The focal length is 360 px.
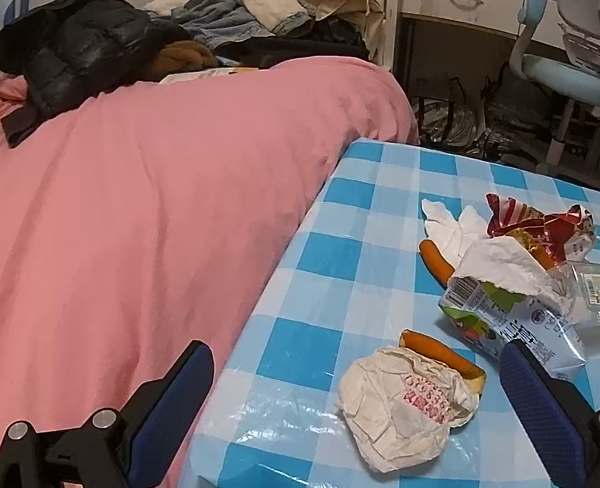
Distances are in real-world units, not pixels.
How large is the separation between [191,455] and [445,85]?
171.2 cm

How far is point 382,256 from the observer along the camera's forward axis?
34.7 centimetres

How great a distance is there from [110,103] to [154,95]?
0.099 metres

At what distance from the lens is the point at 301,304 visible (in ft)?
0.995

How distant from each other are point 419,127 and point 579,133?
750 millimetres

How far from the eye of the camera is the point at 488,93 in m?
1.365

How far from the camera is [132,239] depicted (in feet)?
0.980

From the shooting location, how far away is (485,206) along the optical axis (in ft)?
1.325

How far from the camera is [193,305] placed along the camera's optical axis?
28.5 centimetres

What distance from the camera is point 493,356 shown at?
247 mm

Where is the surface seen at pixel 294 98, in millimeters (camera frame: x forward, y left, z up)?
(554, 15, 239)

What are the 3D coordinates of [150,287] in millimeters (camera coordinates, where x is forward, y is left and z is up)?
(271, 123, -35)

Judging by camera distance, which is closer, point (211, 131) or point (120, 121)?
point (211, 131)

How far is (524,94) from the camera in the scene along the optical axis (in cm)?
130.6

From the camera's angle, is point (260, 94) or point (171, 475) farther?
point (260, 94)

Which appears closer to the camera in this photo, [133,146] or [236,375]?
[236,375]

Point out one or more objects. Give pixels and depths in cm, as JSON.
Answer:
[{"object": "crumpled white wrapper", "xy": [404, 409], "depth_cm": 18.6}, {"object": "checked counter", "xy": [300, 273], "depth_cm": 33.1}]

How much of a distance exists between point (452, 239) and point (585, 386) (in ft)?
0.667
